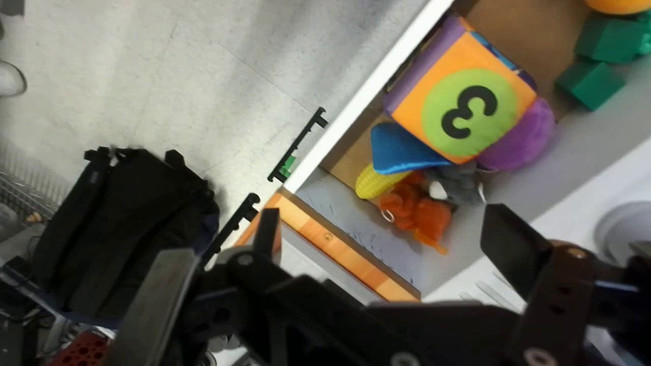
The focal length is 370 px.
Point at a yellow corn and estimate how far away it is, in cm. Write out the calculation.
Pixel: (376, 182)
Endpoints: (369, 163), (389, 189)
Span in the image = sqrt((389 - 369)^2 + (189 - 163)^2) = 33 px
Actual span: about 3.5 cm
Depth = focal length * actual span / span in the image = 370 * 3.5 / 33 = 39.2 cm
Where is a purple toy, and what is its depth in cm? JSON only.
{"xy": [526, 135], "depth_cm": 29.8}
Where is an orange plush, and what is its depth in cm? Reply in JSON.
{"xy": [422, 214], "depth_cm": 35.4}
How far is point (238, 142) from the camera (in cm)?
98.0
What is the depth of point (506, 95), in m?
0.258
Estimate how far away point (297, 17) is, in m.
0.799
